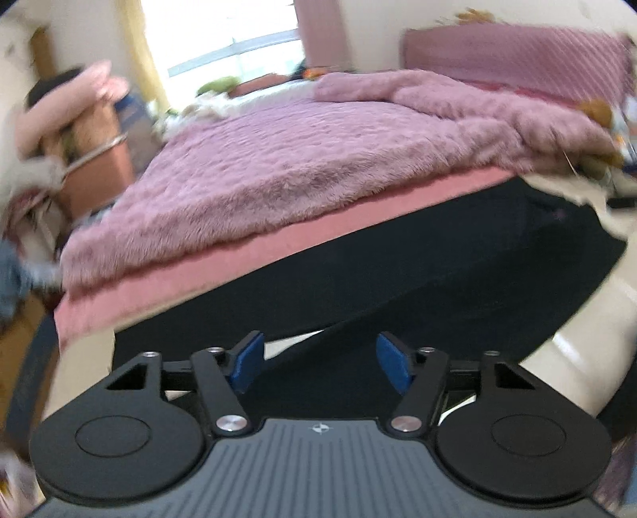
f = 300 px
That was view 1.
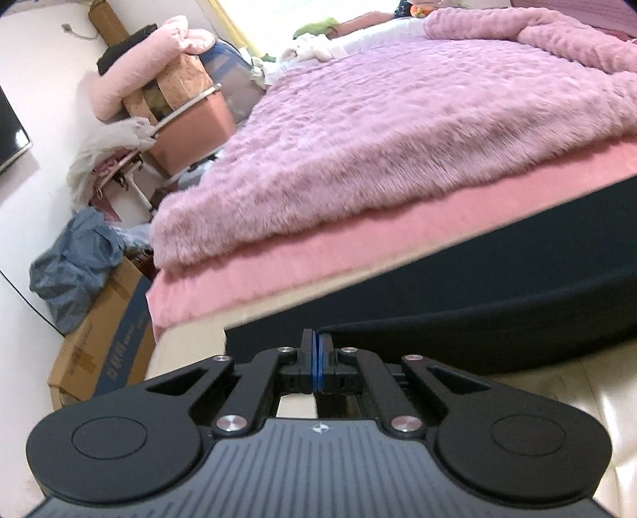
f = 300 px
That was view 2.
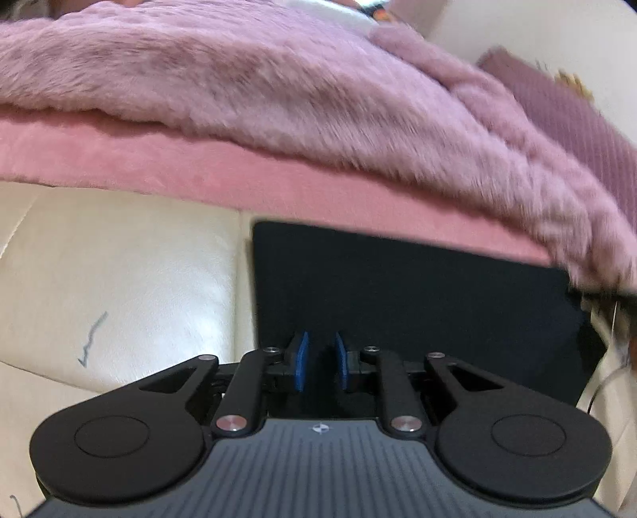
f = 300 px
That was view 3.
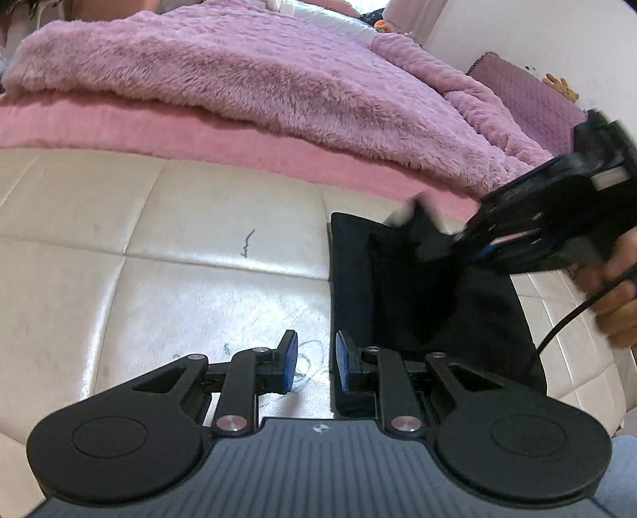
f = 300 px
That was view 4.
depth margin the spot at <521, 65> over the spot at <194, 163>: 119.8 cm.
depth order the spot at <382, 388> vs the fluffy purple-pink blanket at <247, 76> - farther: The fluffy purple-pink blanket at <247, 76>.
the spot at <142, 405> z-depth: 6.0 cm.
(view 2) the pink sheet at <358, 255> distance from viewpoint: 42.8 cm.
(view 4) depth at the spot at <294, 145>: 39.9 cm.
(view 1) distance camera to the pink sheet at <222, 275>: 55.1 cm.
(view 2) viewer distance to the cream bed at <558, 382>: 18.0 cm.
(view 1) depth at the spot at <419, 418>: 6.1 cm.
